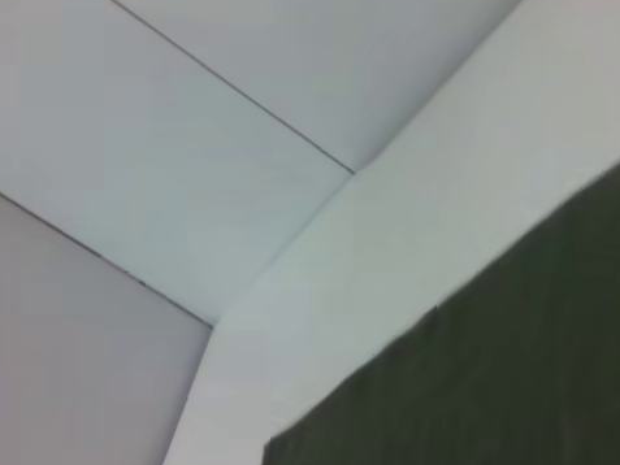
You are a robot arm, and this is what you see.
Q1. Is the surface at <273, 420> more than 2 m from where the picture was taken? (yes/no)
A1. no

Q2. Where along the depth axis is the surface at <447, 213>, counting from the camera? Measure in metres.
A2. The depth is 0.75 m.

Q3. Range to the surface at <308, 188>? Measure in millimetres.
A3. Maybe 1165 mm.

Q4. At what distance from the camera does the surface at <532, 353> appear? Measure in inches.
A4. Roughly 19 in.

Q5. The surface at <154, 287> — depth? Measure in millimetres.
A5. Its depth is about 1328 mm.

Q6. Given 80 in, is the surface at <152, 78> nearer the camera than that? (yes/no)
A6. yes

